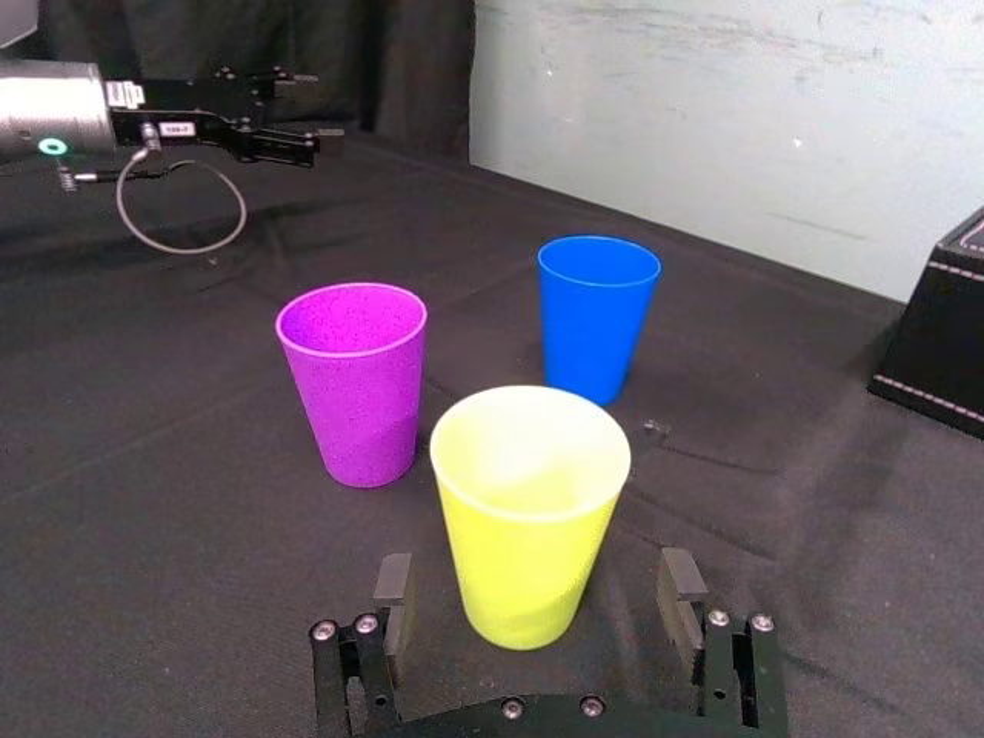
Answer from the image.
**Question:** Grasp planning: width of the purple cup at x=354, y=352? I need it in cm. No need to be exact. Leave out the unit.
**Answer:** 5

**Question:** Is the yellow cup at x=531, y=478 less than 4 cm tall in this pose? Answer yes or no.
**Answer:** No

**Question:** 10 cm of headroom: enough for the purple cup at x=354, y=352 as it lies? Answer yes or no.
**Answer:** Yes

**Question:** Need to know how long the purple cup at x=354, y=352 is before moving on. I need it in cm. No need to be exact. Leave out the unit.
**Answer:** 10

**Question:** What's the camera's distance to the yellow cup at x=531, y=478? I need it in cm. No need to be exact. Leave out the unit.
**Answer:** 23

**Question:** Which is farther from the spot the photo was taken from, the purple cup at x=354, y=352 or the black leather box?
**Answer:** black leather box

